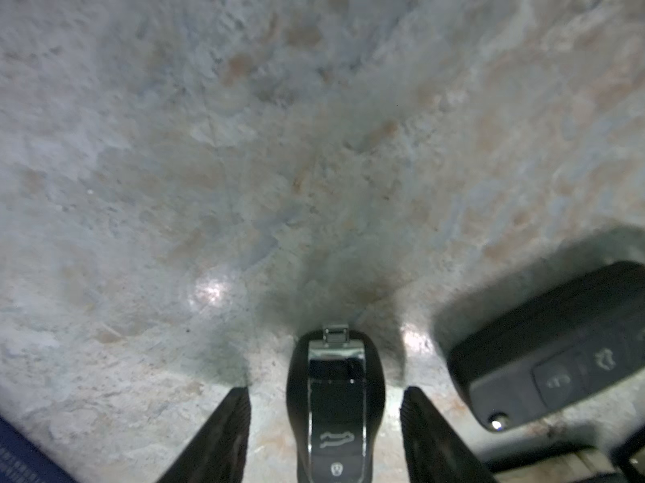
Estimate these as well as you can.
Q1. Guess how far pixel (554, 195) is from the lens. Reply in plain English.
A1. I'd say 7.8 centimetres.

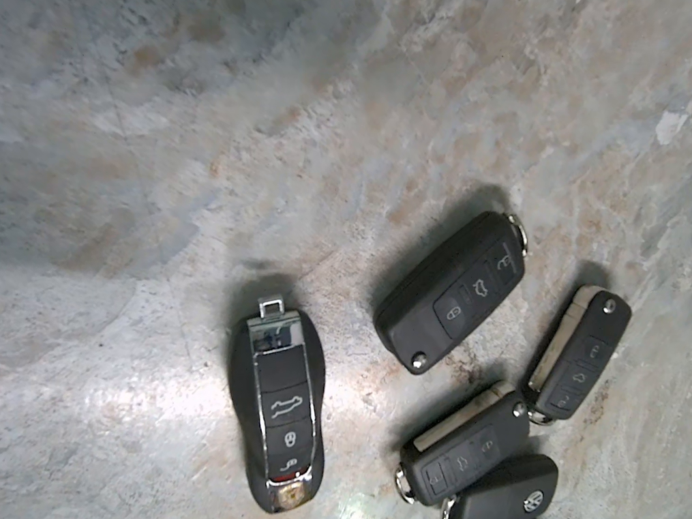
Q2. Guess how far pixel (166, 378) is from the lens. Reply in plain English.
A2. I'd say 15.2 centimetres.

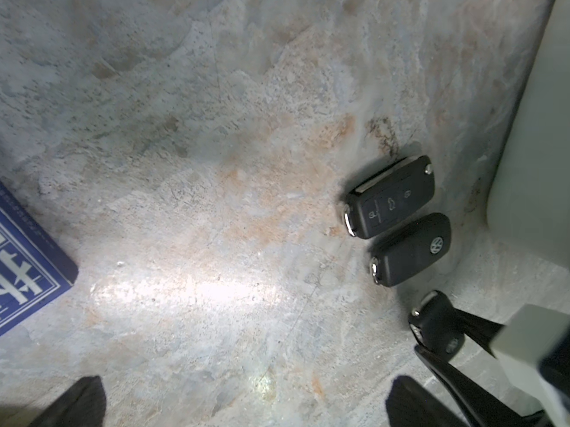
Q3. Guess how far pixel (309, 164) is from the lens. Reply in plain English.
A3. I'd say 17.8 centimetres.

